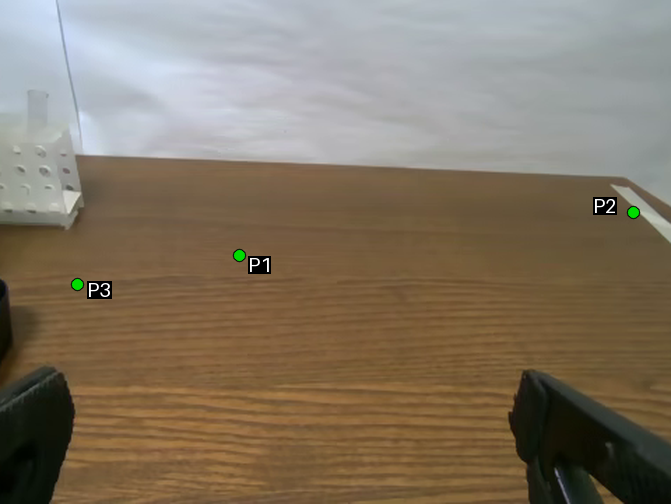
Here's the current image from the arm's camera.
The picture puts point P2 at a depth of 62.6 cm.
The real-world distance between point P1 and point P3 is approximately 14.1 cm.
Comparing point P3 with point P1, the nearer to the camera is point P3.
